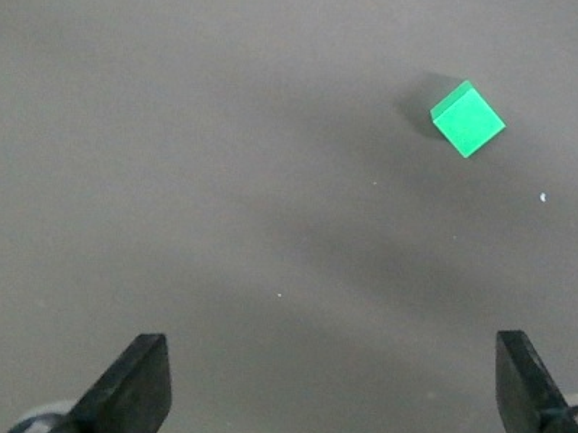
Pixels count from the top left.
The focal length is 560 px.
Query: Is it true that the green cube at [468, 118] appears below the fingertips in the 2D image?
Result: No.
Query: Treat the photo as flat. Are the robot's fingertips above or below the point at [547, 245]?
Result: Below.
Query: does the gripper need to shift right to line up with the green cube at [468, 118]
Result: Yes.
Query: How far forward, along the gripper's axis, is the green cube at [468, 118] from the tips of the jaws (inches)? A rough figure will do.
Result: ~9 inches.
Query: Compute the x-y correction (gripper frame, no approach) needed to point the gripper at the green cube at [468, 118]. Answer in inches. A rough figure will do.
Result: Right by 3 inches, up by 3 inches.
